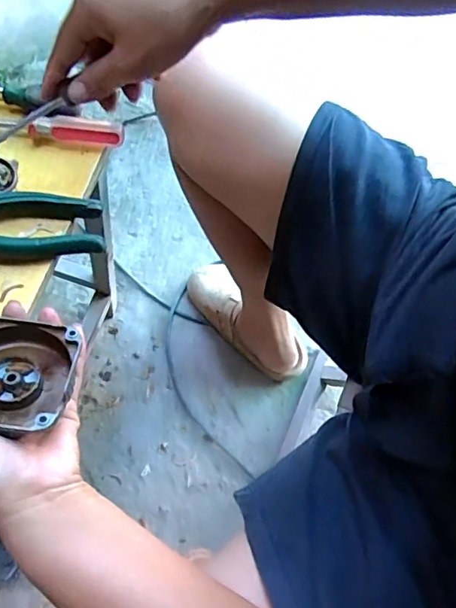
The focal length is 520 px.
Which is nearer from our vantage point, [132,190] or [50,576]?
[50,576]

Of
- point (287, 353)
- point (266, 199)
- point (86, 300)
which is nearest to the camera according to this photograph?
point (266, 199)

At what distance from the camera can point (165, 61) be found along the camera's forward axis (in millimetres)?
346

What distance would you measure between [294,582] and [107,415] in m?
0.520

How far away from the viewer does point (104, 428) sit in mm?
801

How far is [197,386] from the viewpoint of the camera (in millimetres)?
845

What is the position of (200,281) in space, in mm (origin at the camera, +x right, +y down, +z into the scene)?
(-48, -37, 889)

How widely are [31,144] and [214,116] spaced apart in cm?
17.1

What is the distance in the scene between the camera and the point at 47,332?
35.5cm

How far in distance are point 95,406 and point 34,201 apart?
0.455 meters

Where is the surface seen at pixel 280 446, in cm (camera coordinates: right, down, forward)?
(8.3, 22.7, 81.4)

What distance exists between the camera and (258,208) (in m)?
0.558

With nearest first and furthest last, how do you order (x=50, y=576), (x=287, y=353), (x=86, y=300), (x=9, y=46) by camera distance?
(x=50, y=576) → (x=287, y=353) → (x=86, y=300) → (x=9, y=46)

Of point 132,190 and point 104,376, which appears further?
point 132,190

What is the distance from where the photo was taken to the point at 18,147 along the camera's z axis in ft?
1.552

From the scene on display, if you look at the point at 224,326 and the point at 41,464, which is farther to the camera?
the point at 224,326

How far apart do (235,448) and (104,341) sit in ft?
0.921

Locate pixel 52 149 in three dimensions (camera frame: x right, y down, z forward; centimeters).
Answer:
(-16.3, -14.3, 48.0)

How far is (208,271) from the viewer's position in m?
0.885

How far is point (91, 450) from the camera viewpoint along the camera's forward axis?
79.0cm

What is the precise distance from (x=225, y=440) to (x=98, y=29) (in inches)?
24.08

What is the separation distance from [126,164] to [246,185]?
51.4cm

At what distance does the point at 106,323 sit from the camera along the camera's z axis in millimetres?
872
